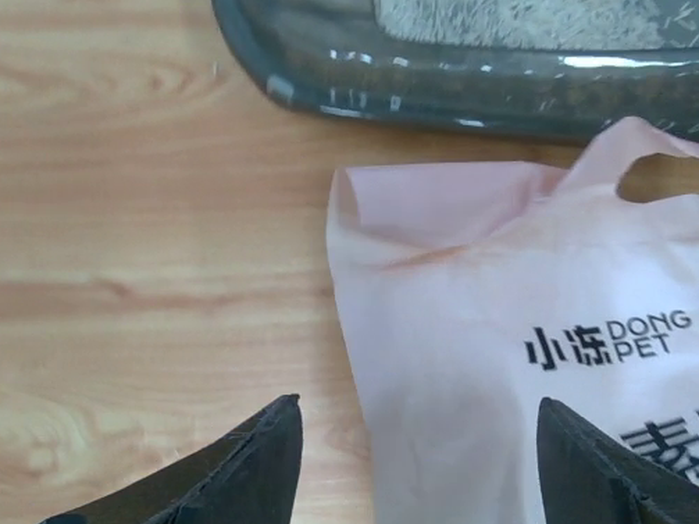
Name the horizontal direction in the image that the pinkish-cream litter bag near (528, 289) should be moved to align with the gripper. Left
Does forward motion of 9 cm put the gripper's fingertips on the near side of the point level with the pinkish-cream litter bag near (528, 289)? Nope
